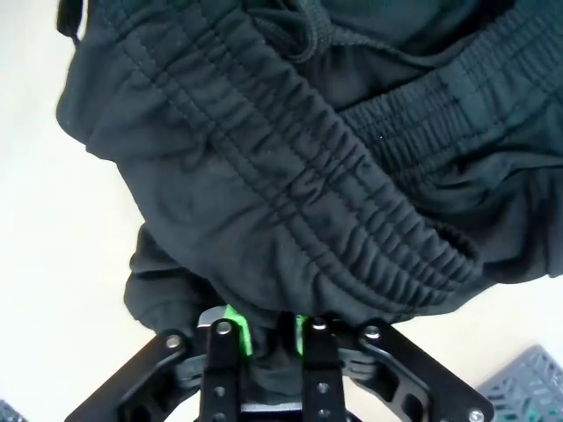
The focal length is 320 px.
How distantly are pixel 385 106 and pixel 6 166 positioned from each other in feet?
0.726

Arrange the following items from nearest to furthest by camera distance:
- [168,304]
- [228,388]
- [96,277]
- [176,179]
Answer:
[228,388] → [176,179] → [168,304] → [96,277]

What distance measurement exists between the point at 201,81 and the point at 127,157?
0.123ft

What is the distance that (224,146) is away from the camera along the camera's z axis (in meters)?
0.098

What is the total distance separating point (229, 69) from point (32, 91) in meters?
0.135

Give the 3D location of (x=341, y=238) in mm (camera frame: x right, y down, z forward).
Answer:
(19, 7, 102)

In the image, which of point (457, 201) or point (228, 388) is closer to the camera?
point (228, 388)

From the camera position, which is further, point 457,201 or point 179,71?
point 457,201

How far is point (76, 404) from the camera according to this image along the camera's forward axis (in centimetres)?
22.3

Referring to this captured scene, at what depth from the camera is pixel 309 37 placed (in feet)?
0.384

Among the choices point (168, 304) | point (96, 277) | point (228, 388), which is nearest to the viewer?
point (228, 388)

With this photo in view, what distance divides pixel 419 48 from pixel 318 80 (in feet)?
0.175

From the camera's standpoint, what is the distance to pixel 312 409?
7.4 cm

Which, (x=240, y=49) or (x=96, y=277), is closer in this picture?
(x=240, y=49)

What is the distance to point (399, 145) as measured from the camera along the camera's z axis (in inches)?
5.10

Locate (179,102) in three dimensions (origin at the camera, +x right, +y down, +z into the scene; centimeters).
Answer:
(-3.3, -3.6, 9.4)

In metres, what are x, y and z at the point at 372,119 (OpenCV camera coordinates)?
(0.038, -0.041, 0.128)

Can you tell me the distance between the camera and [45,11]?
0.118 meters

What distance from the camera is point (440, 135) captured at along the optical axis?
12.6 centimetres

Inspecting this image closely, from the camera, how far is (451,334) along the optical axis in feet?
0.620

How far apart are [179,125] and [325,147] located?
1.86 inches

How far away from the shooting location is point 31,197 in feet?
0.509
